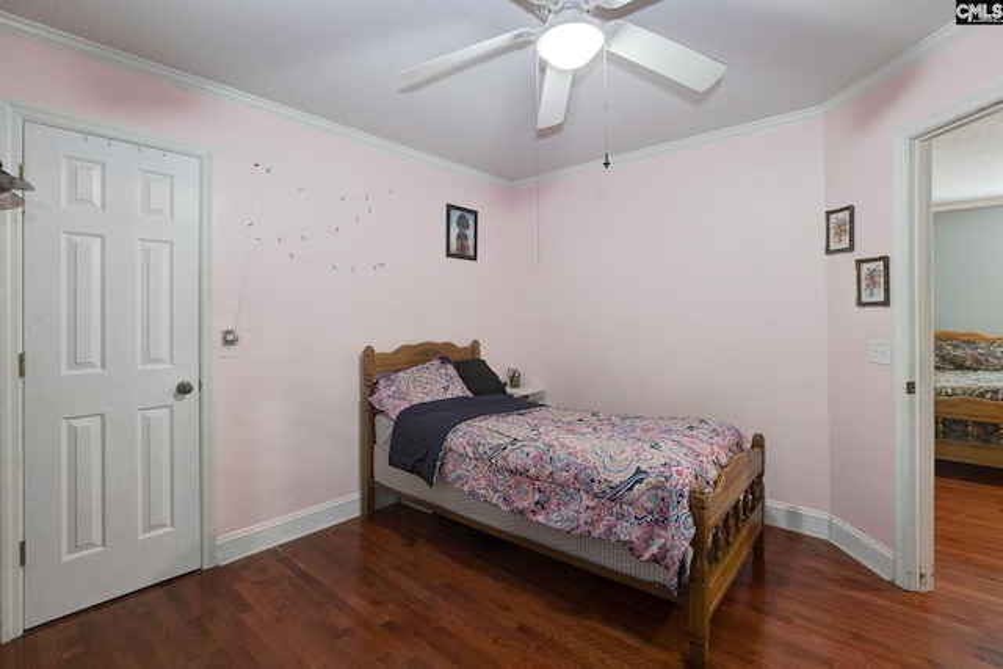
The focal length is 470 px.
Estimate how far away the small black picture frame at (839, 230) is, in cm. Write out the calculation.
Endpoints: (839, 207), (839, 253)
True size ≈ 27.1 cm
Size in pixels = 253 − 207 = 46 px
Depth = focal length × true size ÷ size in pixels = 470 × 27.1 ÷ 46 = 276.9 cm
